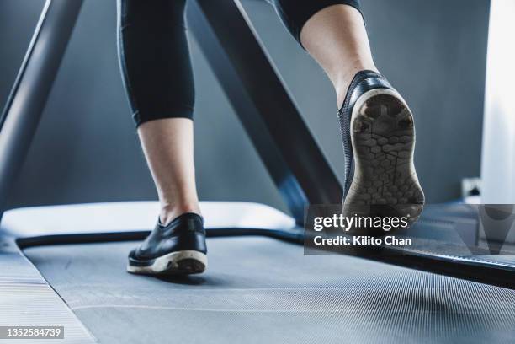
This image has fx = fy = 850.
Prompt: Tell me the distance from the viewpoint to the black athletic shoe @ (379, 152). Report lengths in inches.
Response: 51.1 inches.

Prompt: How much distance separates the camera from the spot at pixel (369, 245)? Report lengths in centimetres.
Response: 183.1 centimetres.

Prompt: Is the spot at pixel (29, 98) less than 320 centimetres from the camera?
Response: Yes.

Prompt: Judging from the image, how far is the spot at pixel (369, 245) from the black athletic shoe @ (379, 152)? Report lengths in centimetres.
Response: 57.0 centimetres.

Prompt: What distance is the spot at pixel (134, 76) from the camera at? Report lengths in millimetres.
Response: 1569 millimetres.

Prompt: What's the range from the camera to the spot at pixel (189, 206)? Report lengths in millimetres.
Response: 1577 millimetres.

